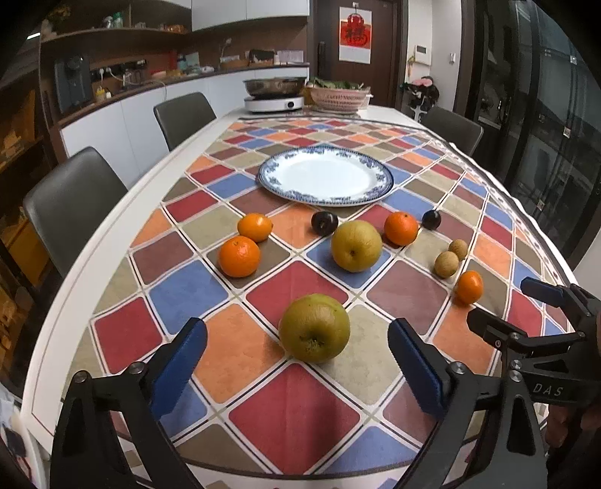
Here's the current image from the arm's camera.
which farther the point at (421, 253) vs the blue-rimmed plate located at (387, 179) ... the blue-rimmed plate located at (387, 179)
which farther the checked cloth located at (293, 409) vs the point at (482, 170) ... the point at (482, 170)
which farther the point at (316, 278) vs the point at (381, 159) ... the point at (381, 159)
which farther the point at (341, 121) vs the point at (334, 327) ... the point at (341, 121)
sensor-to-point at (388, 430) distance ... 119 mm
